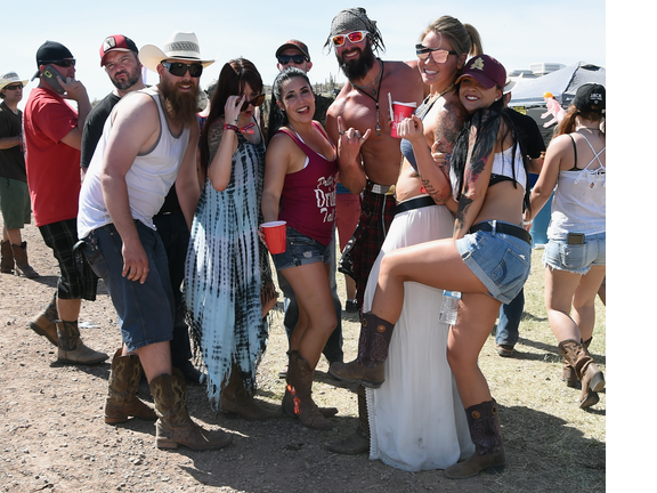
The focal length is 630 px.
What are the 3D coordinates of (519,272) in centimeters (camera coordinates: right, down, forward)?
(89, 12, 298)

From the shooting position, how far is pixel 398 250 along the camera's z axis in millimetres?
3120

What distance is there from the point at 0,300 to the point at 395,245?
503cm

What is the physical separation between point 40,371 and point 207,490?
222cm

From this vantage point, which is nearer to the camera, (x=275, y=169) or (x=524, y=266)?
(x=524, y=266)

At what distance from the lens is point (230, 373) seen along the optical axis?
3810 millimetres

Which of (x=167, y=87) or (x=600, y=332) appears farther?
(x=600, y=332)

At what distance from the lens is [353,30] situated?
3971 millimetres

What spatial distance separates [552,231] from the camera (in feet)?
14.8

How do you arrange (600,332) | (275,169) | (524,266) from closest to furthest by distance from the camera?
(524,266), (275,169), (600,332)

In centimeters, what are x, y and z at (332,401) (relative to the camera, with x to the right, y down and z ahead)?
(3, 105, 429)

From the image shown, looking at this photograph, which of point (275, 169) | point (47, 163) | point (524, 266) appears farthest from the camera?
point (47, 163)

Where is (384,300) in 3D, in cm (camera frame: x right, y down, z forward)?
(28, 27, 315)

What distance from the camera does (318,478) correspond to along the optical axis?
10.6ft

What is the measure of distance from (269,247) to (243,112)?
80 cm

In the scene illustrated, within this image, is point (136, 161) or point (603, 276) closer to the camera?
point (136, 161)

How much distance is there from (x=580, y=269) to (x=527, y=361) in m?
1.10

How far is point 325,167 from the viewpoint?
12.0ft

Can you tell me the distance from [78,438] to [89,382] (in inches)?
36.0

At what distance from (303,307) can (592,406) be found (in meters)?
2.11

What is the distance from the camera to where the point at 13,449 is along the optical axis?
11.4 feet

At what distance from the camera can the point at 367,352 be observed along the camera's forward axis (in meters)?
3.18

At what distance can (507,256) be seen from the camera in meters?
2.95
